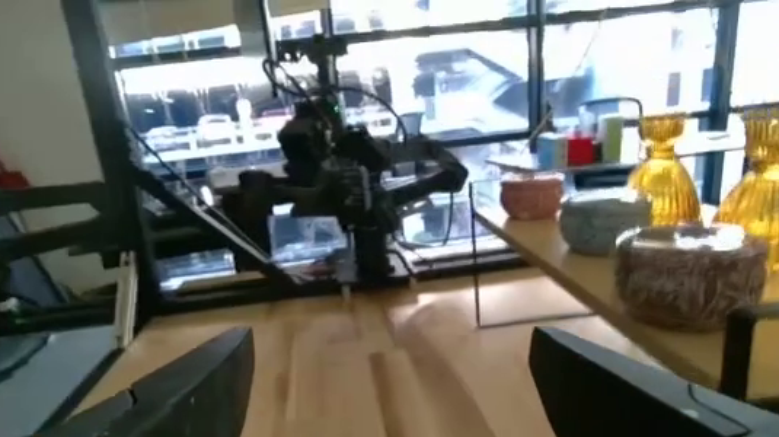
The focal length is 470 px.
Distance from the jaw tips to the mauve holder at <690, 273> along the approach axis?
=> 3.7 inches
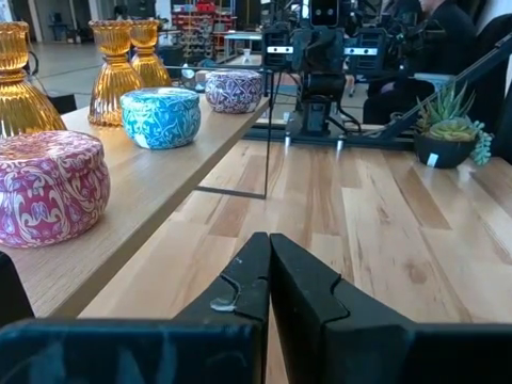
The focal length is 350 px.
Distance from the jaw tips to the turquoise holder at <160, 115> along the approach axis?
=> 6.7 inches
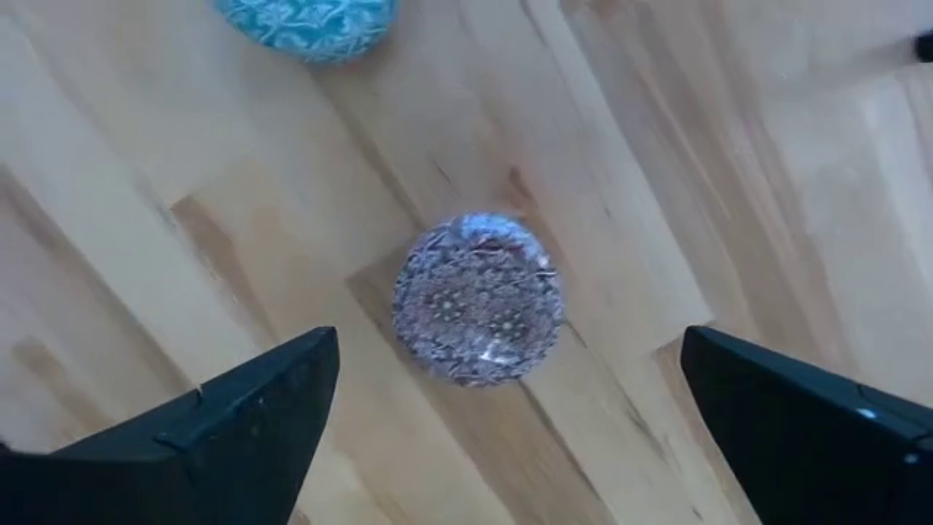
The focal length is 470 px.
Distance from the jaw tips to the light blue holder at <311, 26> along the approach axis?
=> 2.4 inches
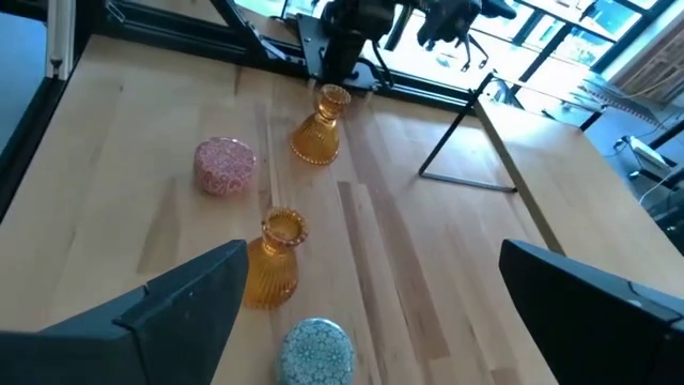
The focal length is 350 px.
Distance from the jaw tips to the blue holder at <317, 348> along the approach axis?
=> 4.7 inches
